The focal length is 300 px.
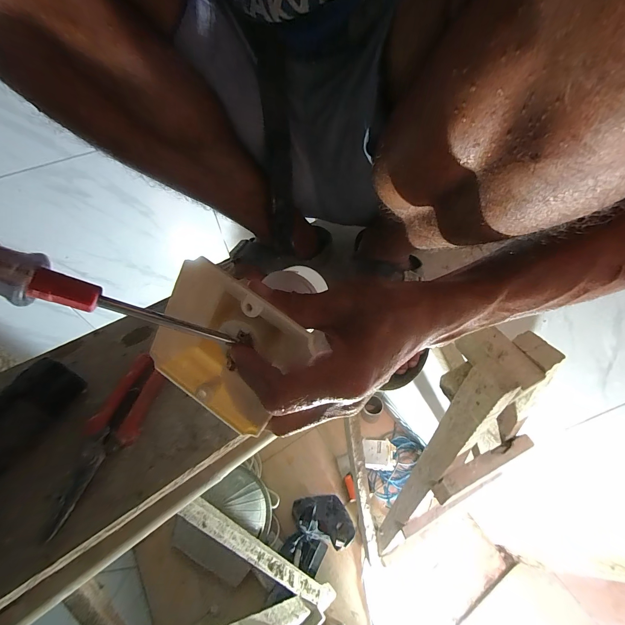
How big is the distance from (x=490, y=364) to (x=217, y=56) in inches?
18.89

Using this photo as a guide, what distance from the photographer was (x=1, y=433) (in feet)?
0.881

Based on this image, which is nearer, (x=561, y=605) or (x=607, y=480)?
(x=607, y=480)

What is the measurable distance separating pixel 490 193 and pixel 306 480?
1.742 meters

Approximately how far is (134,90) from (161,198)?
2.423 feet

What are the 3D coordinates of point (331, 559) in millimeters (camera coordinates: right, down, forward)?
(89, 1177, 1416)

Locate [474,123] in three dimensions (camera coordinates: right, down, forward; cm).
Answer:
(6.4, -7.5, 11.8)

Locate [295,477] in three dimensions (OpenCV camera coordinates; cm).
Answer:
(-9.0, 88.5, 159.5)

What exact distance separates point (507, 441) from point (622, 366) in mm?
257

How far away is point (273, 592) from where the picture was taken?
1.331 m

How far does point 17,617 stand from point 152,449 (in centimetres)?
15.6

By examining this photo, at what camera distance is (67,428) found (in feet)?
1.006

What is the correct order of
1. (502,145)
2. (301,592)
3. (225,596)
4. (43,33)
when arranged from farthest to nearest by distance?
(225,596), (301,592), (43,33), (502,145)

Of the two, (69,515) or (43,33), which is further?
(69,515)

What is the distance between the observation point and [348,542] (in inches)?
51.72

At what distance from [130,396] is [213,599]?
1.625 meters

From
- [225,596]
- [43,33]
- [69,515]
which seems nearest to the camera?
[43,33]

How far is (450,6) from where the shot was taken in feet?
0.368

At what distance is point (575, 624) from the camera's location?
1320 mm

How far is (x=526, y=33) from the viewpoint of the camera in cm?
8.7

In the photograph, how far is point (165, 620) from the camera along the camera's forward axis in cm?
132.0

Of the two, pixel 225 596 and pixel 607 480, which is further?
pixel 225 596

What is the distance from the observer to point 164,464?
28.6 cm
